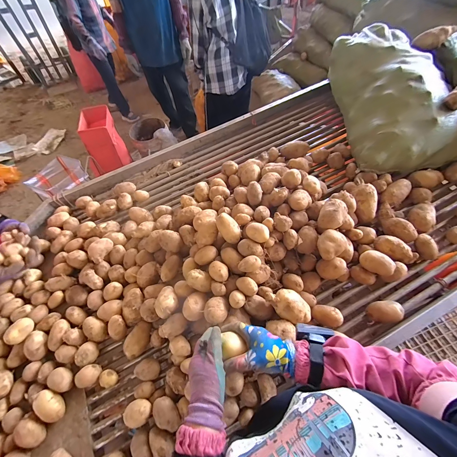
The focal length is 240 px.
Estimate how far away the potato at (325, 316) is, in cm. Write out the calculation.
Edges: (311, 312), (343, 320)
True span ≈ 8.7 cm
Span in the image = sqrt((343 - 311)^2 + (320 - 312)^2) = 33 px
Distance from the camera = focal length * true span / span in the image = 240 * 8.7 / 33 = 63.3 cm
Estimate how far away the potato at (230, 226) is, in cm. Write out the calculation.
Edges: (217, 215), (238, 241)
True span ≈ 9.5 cm
Span in the image = sqrt((238 - 217)^2 + (241 - 215)^2) = 33 px
Distance from the camera = focal length * true span / span in the image = 240 * 9.5 / 33 = 69.1 cm
